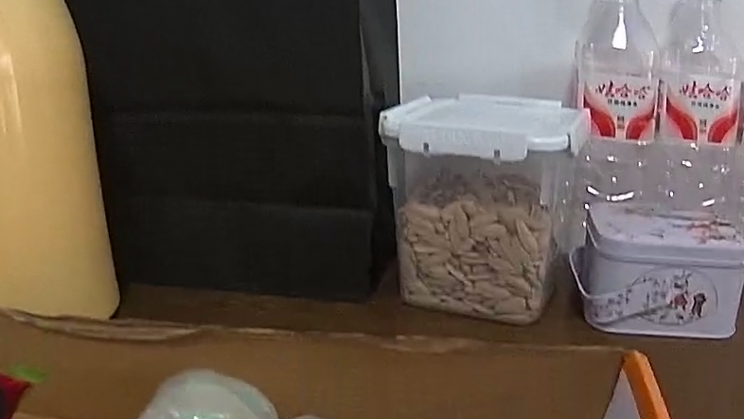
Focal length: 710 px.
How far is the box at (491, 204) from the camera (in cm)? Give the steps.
Physical size: about 10.3 cm
Edges: (392, 187), (559, 216)
Size in pixels = sqrt((559 - 392)^2 + (216 - 187)^2) = 169 px
Depth = focal length * physical size / size in pixels = 710 * 10.3 / 169 = 43.3 cm
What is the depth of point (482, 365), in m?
0.27
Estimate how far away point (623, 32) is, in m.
0.43
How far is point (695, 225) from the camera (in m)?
0.41
